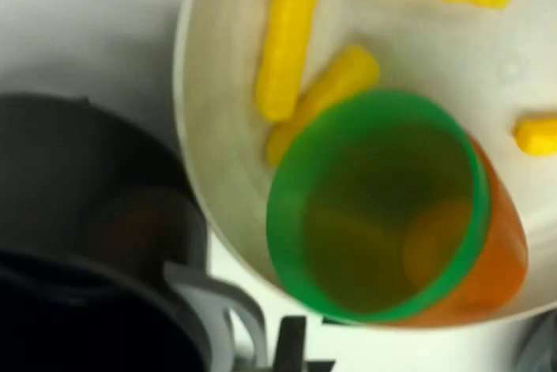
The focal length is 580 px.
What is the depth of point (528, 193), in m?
0.273
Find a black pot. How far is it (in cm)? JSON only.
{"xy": [8, 173], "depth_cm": 17.3}
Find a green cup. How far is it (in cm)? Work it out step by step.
Pixel: (284, 211)
Endpoints: (375, 324), (382, 90)
Span in the image = √((382 - 375)² + (324 - 90)²) = 234 px
Physical span ≈ 7.8 cm
Depth = focal length × physical span / span in the image = 580 × 7.8 / 234 = 19.3 cm
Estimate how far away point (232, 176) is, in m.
0.219
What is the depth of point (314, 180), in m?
0.192
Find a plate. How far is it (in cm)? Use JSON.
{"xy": [481, 62], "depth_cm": 21.9}
